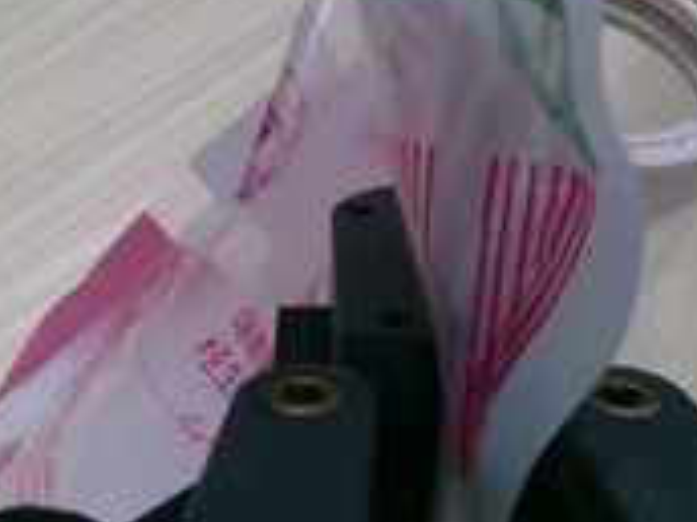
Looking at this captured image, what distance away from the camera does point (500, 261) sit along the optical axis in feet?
0.25

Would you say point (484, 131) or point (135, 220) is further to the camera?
point (135, 220)

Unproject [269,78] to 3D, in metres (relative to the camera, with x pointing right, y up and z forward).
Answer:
(-0.028, 0.064, 0.310)

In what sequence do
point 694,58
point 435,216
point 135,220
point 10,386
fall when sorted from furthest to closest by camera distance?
point 135,220
point 10,386
point 694,58
point 435,216

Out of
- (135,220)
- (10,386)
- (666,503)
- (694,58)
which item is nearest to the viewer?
(666,503)

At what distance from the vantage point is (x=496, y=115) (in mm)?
76

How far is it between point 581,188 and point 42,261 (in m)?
0.21

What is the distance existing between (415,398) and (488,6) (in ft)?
0.12

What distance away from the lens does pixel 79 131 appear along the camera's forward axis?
286mm

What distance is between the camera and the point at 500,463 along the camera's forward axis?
0.08 metres

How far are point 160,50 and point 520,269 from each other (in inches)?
10.46

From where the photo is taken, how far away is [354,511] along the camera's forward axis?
0.204ft

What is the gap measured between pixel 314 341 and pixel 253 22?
0.843 ft

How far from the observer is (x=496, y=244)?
7.6cm

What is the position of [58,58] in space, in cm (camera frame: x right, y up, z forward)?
(-10.1, 7.1, 30.7)

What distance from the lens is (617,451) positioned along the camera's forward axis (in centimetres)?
7.0

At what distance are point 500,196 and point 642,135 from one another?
10.5cm

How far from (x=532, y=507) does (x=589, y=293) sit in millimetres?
21

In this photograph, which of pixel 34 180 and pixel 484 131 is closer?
pixel 484 131

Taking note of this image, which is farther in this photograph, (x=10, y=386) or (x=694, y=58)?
(x=10, y=386)

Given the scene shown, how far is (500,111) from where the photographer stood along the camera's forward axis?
76 millimetres

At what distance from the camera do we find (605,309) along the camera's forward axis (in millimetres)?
69

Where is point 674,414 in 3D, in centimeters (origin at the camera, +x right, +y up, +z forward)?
(2.8, -1.3, 7.5)
